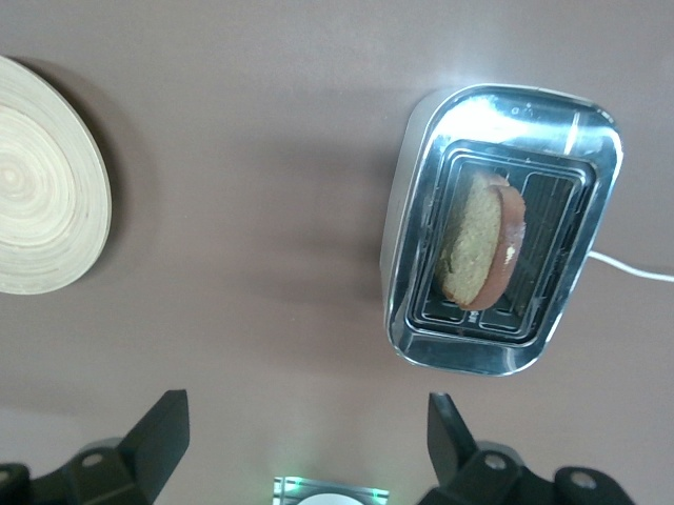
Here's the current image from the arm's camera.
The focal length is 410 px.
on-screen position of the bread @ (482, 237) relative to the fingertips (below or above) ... above
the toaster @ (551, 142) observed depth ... 30.1 centimetres
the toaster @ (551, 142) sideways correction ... 17.0 centimetres right
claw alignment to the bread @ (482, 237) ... 11.8 centimetres right / 5.6 centimetres up
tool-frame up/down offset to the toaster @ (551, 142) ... 12.6 centimetres up
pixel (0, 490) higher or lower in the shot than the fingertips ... lower
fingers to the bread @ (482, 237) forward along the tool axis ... 14.3 centimetres
